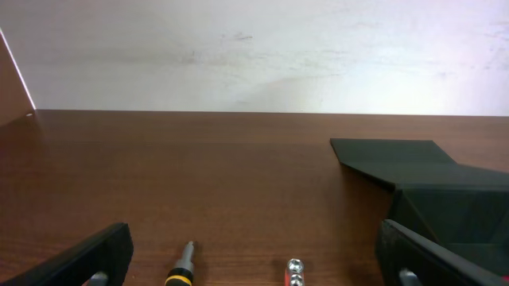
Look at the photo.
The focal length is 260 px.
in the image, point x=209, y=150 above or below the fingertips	above
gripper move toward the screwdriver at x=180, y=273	left by 69 millimeters, down by 142 millimeters, forward by 91 millimeters
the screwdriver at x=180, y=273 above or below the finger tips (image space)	below
